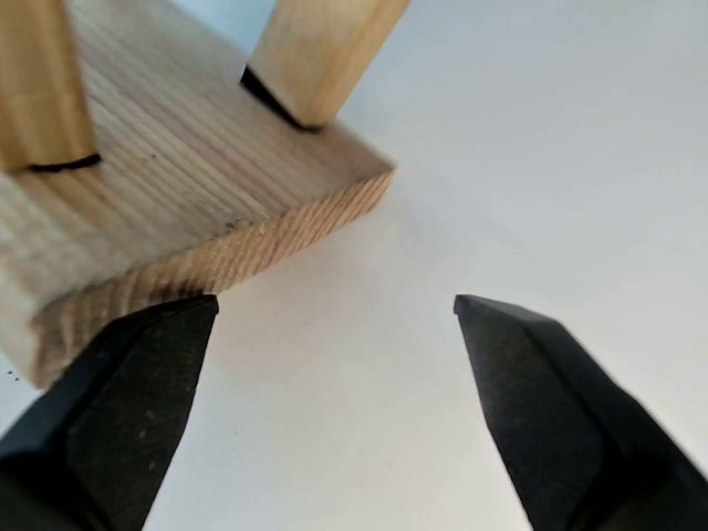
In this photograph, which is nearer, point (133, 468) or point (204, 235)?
point (133, 468)

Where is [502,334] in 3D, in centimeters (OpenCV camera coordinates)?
(3.5, 1.1, 7.5)

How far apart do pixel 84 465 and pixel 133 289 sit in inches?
1.54

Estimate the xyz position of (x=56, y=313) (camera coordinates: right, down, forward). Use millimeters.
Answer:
(-59, 6, 68)

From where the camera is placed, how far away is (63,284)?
0.068m

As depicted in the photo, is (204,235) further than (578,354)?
Yes

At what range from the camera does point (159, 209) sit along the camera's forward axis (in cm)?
8.5

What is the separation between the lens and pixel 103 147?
0.294 ft

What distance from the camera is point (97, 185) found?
8.2 centimetres

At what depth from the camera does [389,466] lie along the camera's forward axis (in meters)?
0.129

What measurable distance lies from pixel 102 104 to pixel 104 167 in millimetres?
30

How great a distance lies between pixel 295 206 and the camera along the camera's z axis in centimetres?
11.2

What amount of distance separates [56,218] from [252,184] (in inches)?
1.99

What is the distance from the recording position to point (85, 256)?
2.84 inches

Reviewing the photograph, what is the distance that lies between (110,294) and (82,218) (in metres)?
0.019

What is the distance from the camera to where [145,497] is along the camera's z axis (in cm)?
6.6

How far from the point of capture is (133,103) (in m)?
0.106

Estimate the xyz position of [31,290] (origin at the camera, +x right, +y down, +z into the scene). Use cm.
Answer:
(-6.2, 0.1, 6.5)

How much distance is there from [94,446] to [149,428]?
0.046 ft

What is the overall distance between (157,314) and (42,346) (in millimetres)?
24
